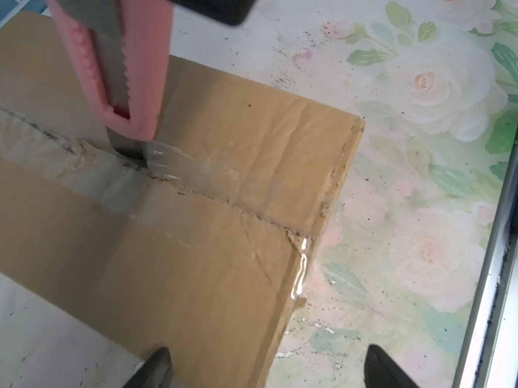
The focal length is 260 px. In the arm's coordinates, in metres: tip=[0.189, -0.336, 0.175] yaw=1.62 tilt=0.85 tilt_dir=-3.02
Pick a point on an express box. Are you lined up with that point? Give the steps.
Express box: pixel (186, 253)
Where the gripper would land, going straight down: (265, 355)
Gap right in the picture ≈ -0.034 m
Gap up in the picture ≈ 0.037 m
Picture right, in the arm's axes = (cos(yaw), sin(yaw)) = (cos(1.62), sin(1.62)) = (-0.049, 0.999)
Picture up, in the arm's axes = (-sin(yaw), cos(yaw)) = (-0.999, -0.049)
Move = gap right · picture right + gap up · picture up = -0.034 · (-0.049, 0.999) + 0.037 · (-0.999, -0.049) = (-0.035, -0.036) m
Target = tip + move = (0.189, -0.336) + (-0.035, -0.036) = (0.154, -0.372) m
Distance to move = √((-0.035)² + (-0.036)²) = 0.050 m
Lined up (within 0.02 m)? 0.050 ≥ 0.02, so no
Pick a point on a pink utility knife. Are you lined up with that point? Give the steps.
Pink utility knife: pixel (141, 71)
Where the gripper would land, going straight down: (265, 355)
Gap right in the picture ≈ -0.029 m
Gap up in the picture ≈ 0.070 m
Picture right, in the arm's axes = (cos(yaw), sin(yaw)) = (cos(1.62), sin(1.62)) = (-0.049, 0.999)
Picture up, in the arm's axes = (-sin(yaw), cos(yaw)) = (-0.999, -0.049)
Move = gap right · picture right + gap up · picture up = -0.029 · (-0.049, 0.999) + 0.070 · (-0.999, -0.049) = (-0.069, -0.032) m
Target = tip + move = (0.189, -0.336) + (-0.069, -0.032) = (0.120, -0.368) m
Distance to move = √((-0.069)² + (-0.032)²) = 0.076 m
Lined up (within 0.02 m)? 0.076 ≥ 0.02, so no
